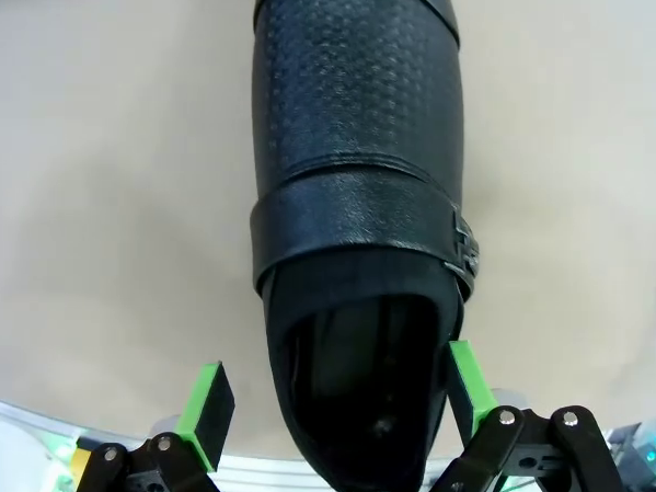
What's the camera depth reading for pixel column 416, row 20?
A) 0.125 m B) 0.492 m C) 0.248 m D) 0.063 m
A
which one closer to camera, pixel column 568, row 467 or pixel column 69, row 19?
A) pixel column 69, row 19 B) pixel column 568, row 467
B
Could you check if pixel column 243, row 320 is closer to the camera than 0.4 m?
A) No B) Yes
B
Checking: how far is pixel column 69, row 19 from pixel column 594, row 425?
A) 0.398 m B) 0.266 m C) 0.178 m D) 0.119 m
B
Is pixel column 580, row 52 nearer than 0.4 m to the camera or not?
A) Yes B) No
A
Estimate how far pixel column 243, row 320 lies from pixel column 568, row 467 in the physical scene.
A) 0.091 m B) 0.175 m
B
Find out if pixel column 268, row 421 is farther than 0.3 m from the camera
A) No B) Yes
A
